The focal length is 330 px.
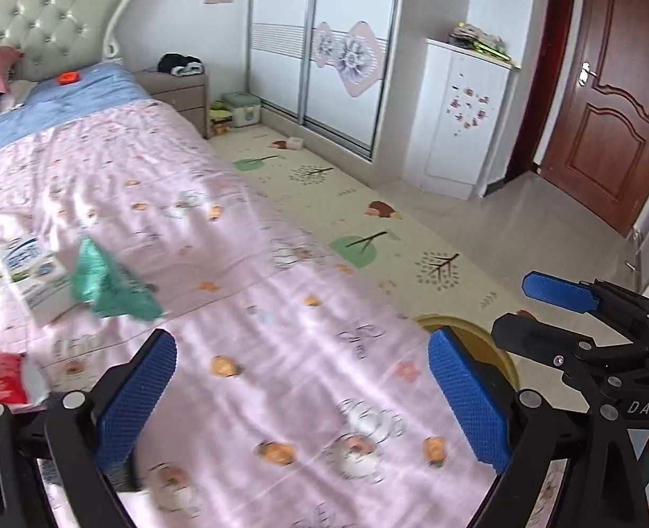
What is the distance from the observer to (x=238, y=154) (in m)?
1.622

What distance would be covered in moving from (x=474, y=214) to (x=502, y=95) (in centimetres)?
60.0

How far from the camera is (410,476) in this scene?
0.170m

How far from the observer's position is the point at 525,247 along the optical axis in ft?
4.444

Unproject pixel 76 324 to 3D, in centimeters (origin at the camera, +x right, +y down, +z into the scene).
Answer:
(-20.9, 5.6, 21.5)

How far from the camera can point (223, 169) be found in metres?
0.452

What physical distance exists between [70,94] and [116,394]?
1.333 m

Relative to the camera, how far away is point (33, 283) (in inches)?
7.58

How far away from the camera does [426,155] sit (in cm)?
146.2

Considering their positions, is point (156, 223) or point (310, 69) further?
point (310, 69)

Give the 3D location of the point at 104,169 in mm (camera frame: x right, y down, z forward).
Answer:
(-342, -143, 411)

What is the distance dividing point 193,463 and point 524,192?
2248mm

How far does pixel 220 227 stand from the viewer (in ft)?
1.117

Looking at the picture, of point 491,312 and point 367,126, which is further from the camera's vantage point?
point 367,126

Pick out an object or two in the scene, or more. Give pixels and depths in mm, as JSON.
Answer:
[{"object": "crumpled green wrapper", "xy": [110, 283], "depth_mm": 204}, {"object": "wardrobe", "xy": [322, 20], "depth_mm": 1319}, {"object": "pink bedspread", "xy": [280, 291], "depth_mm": 283}]

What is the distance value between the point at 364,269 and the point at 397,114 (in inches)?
29.86

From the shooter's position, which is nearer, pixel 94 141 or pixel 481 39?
pixel 94 141

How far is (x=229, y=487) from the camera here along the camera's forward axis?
15.4 cm
